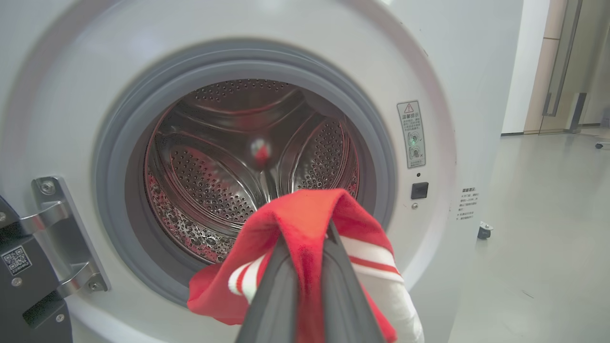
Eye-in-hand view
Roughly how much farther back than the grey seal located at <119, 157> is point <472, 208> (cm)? Approx. 7.4 centimetres.
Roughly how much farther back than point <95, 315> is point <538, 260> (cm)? Approx. 52.8 centimetres.
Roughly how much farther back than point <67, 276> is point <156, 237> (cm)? Approx. 5.6 centimetres.
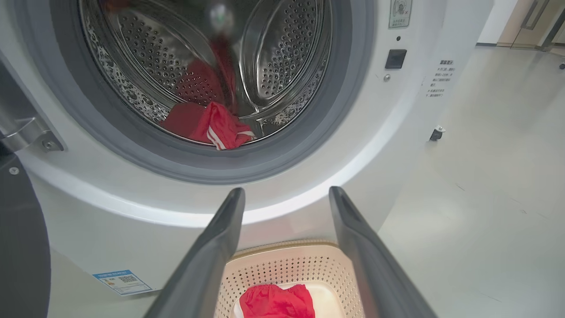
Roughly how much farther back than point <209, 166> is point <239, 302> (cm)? Approx. 15.3 centimetres.
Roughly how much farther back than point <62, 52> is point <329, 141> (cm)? Approx. 11.6 centimetres.
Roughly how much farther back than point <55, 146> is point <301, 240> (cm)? Approx. 20.1 centimetres.
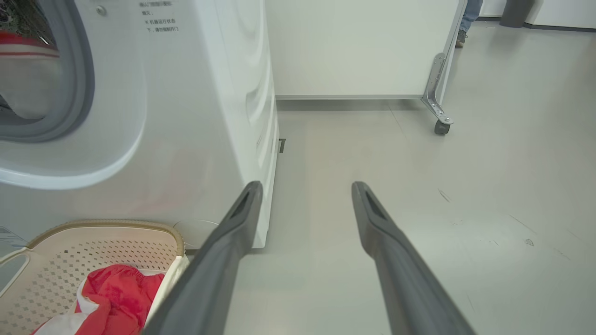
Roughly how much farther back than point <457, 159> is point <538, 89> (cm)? Approx. 32.7 centimetres.
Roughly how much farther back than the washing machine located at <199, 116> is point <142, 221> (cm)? Approx. 11.6 centimetres.
